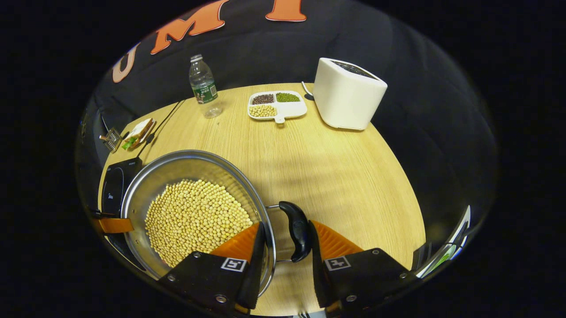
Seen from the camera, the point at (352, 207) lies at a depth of 20.3 centimeters.
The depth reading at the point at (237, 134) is 30.0 centimeters.
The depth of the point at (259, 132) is 30.3 centimeters.
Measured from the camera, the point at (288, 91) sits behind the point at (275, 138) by 9.1 centimeters.
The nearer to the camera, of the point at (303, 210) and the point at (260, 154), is the point at (303, 210).
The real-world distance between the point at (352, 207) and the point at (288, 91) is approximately 39.0 centimeters.
